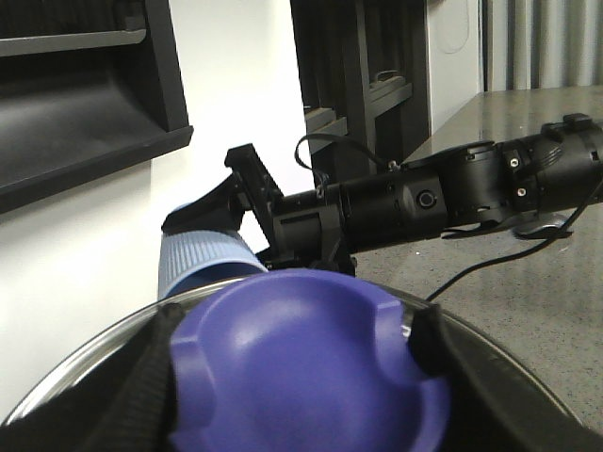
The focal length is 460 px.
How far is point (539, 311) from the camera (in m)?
0.646
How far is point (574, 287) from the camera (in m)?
0.687
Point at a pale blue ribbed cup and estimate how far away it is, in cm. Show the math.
Pixel: (198, 258)
Opposite edges: (159, 268), (246, 245)
Size in pixels = sqrt((246 - 159)^2 + (268 - 245)^2) = 90 px
Actual size: about 6.7 cm
Distance = focal length * actual size / size in pixels = 460 * 6.7 / 90 = 34.2 cm
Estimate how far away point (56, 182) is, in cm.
39.8
